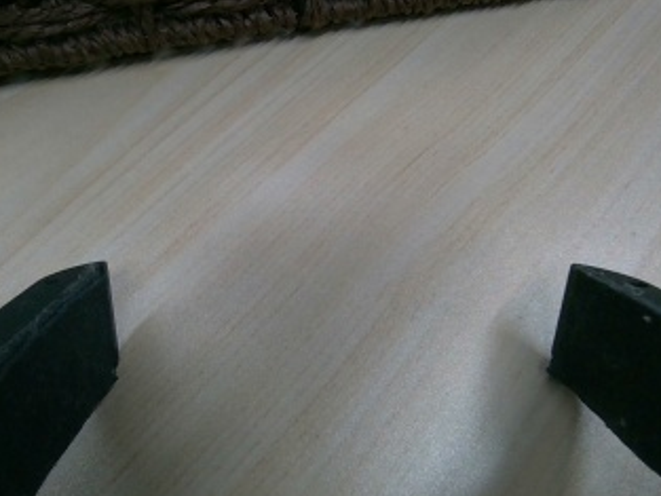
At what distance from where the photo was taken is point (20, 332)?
0.191ft

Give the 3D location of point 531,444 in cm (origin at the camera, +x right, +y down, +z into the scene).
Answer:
(4.0, 4.0, 9.5)

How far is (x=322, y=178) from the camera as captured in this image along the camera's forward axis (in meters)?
0.123

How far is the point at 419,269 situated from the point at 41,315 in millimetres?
80

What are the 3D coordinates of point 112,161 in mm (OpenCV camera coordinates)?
(-60, -24, 122)

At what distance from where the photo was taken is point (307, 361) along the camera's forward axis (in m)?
0.100

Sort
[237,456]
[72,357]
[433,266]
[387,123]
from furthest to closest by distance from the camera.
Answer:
[387,123]
[433,266]
[237,456]
[72,357]

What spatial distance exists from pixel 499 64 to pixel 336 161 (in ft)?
0.208

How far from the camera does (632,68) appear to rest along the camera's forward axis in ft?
0.479

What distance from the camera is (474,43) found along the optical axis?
5.88 inches

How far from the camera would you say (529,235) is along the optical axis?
11.7 centimetres

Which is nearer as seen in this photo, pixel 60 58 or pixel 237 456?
pixel 237 456

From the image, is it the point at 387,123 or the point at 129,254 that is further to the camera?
the point at 387,123

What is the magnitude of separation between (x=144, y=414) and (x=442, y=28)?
14.3 cm

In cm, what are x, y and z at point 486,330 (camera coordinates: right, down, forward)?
(3.5, 1.8, 10.6)

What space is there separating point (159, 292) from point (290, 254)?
0.032m

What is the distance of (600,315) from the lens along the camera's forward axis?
2.96 inches

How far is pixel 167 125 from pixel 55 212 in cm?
3.9

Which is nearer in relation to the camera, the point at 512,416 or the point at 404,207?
the point at 512,416

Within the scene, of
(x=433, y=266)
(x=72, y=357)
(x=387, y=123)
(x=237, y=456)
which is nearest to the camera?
(x=72, y=357)

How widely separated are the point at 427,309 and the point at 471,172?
42mm

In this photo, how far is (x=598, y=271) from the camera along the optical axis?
0.080 meters

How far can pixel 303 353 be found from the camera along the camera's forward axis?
0.101 meters
